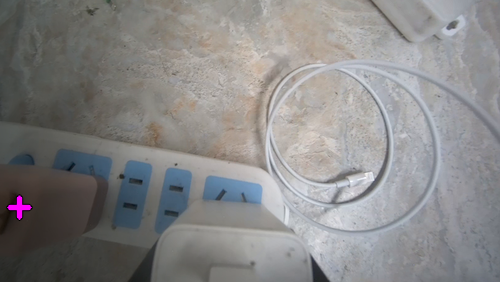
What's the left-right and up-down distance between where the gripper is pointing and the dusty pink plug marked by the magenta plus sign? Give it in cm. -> 7.9 cm left, then 2.4 cm up
